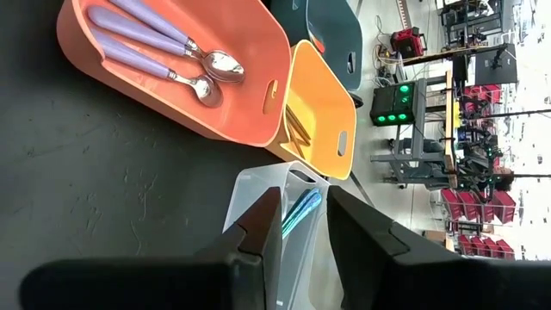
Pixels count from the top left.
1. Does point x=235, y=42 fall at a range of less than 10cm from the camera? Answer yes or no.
no
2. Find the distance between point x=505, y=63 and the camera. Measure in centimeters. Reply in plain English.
The estimated depth of point x=505, y=63 from the camera is 321cm.
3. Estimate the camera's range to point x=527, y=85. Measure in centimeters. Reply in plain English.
The distance between the lens and point x=527, y=85 is 350cm.
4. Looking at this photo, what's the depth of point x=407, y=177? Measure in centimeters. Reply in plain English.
Point x=407, y=177 is at a depth of 344cm.
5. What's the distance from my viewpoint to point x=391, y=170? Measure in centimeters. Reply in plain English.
Point x=391, y=170 sits 377cm from the camera.
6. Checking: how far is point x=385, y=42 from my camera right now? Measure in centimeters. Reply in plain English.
The estimated depth of point x=385, y=42 from the camera is 377cm.
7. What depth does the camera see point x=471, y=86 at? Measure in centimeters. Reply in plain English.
Point x=471, y=86 has a depth from the camera of 335cm.
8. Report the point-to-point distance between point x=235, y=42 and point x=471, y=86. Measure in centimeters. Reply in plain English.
The distance from point x=235, y=42 to point x=471, y=86 is 394cm.
